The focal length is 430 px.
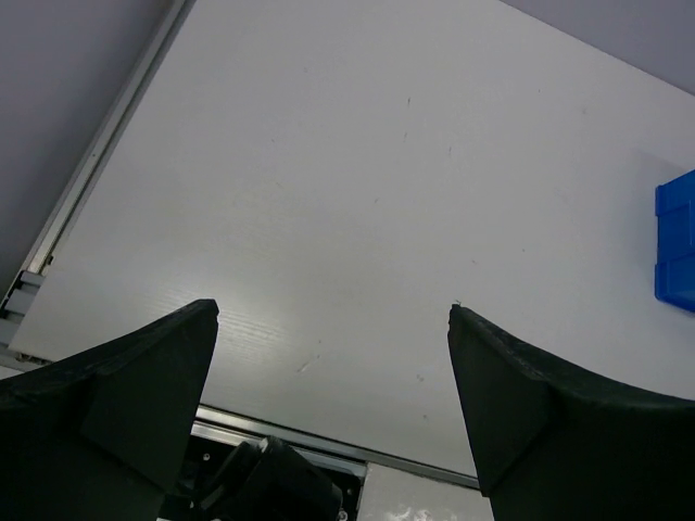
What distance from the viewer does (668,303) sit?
0.587 metres

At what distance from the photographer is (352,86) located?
551mm

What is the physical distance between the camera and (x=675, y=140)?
0.687m

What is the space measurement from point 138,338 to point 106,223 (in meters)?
0.381

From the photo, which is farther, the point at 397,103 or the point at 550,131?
the point at 550,131

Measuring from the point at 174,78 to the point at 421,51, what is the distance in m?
0.336

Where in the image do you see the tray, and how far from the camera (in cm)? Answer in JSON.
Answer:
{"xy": [675, 244], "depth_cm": 58.9}

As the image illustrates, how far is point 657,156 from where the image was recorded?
0.665m

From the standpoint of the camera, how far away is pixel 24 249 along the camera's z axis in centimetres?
43.1

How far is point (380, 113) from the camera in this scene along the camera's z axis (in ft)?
1.807

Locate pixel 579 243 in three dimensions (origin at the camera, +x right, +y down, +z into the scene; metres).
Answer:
(0.315, -0.028, 0.576)

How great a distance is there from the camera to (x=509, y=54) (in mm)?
644

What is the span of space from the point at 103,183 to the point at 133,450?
421 mm

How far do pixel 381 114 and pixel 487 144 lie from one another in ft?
0.502

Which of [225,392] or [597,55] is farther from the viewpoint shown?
[597,55]

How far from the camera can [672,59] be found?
0.699 m

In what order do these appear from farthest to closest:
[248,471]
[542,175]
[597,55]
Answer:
1. [597,55]
2. [542,175]
3. [248,471]

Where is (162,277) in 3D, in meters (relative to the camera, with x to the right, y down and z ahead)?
(-0.186, 0.013, 0.428)
